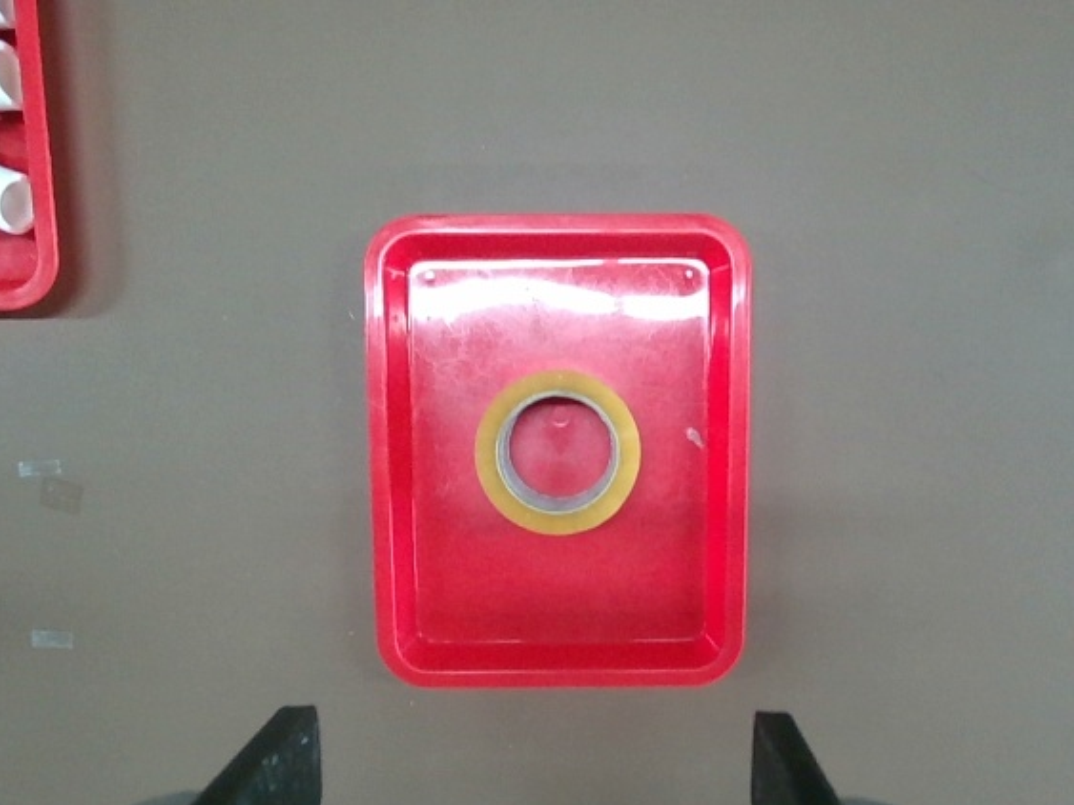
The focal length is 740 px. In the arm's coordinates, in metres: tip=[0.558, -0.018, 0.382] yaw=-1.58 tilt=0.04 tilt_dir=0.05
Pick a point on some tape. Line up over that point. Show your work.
Tape: at (535, 510)
Going straight down, the gripper lands at: (573, 512)
Error right in the picture: about -0.026 m
Error up in the picture: about 0.002 m
Picture right, in the arm's axes = (cos(yaw), sin(yaw)) = (cos(-1.58), sin(-1.58)) = (-0.009, -1.000)
Picture up, in the arm's axes = (-sin(yaw), cos(yaw)) = (1.000, -0.009)
Move = error right * picture right + error up * picture up = -0.026 * (-0.009, -1.000) + 0.002 * (1.000, -0.009) = (0.002, 0.026) m
New position = tip + move = (0.558, -0.018) + (0.002, 0.026) = (0.560, 0.008) m
Distance to move = sqrt(0.002^2 + 0.026^2) = 0.026 m
Lined up before the move (within 0.02 m)? 0.026 >= 0.02, so no
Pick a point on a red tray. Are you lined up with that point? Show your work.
Red tray: at (559, 357)
Going straight down, the gripper lands at: (573, 512)
Error right in the picture: about -0.009 m
Error up in the picture: about 0.107 m
Picture right, in the arm's axes = (cos(yaw), sin(yaw)) = (cos(-1.58), sin(-1.58)) = (-0.009, -1.000)
Picture up, in the arm's axes = (-sin(yaw), cos(yaw)) = (1.000, -0.009)
Move = error right * picture right + error up * picture up = -0.009 * (-0.009, -1.000) + 0.107 * (1.000, -0.009) = (0.107, 0.008) m
New position = tip + move = (0.558, -0.018) + (0.107, 0.008) = (0.665, -0.010) m
Distance to move = sqrt(0.107^2 + 0.008^2) = 0.107 m
Lined up (within 0.02 m)? 0.107 >= 0.02, so no
